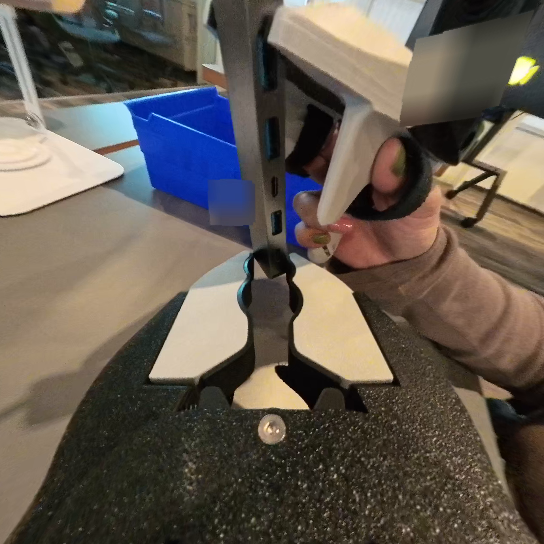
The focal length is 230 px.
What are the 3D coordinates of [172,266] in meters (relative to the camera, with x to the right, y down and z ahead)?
(-0.108, -0.006, 0.249)

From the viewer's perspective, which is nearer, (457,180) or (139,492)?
(139,492)

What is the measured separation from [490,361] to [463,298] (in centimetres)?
7.9

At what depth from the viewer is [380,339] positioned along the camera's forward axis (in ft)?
0.24

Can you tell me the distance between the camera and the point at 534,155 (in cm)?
289.9

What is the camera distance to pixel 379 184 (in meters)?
0.10

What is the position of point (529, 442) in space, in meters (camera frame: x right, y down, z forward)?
(0.236, 0.156, 0.209)

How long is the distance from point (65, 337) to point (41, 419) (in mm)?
56

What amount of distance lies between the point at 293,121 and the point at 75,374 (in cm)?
22.0

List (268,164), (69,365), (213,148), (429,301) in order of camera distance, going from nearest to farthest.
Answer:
1. (268,164)
2. (69,365)
3. (429,301)
4. (213,148)

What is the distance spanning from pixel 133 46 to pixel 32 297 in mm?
4290

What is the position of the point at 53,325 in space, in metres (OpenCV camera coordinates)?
(-0.174, 0.042, 0.182)

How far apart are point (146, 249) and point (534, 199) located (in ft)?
15.90

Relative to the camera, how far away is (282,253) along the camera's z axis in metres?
0.12

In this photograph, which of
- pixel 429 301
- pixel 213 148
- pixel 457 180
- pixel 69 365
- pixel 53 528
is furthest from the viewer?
pixel 457 180

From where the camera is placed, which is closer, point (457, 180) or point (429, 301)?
point (429, 301)

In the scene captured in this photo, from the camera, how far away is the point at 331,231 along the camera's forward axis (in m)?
0.16

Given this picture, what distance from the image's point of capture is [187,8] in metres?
2.92

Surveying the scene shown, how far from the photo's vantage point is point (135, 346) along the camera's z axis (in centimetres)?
7.1

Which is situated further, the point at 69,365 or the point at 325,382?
the point at 69,365

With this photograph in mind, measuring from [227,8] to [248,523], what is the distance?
107 mm

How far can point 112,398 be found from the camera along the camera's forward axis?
57 mm

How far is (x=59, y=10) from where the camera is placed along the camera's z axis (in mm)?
271
